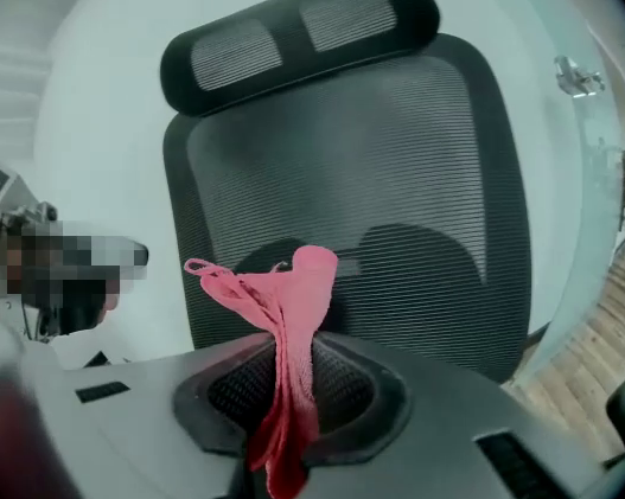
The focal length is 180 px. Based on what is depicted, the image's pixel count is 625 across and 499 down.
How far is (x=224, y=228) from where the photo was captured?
218 millimetres

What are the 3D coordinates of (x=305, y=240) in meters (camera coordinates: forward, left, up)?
(0.189, 0.007, 0.010)

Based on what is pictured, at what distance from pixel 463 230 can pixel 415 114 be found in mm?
132

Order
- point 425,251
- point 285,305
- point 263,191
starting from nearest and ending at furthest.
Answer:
point 285,305, point 425,251, point 263,191

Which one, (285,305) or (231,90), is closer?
(285,305)

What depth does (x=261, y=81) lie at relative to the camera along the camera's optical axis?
17.2 centimetres

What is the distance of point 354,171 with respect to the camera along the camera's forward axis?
0.175 m

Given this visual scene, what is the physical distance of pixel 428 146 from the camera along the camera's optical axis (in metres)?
0.154

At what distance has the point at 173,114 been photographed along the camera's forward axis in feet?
0.862

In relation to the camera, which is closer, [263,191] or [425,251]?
[425,251]

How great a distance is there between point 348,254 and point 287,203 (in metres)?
0.086

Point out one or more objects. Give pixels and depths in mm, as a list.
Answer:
- cloth (297, 299): 101 mm

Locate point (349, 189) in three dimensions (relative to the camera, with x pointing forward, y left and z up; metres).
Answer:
(0.177, -0.038, 0.062)

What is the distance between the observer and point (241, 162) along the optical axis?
208 millimetres

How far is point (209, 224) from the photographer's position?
0.223 metres

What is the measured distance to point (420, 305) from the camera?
0.161m

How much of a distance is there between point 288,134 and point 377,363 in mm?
228

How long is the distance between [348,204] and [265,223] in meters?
0.096
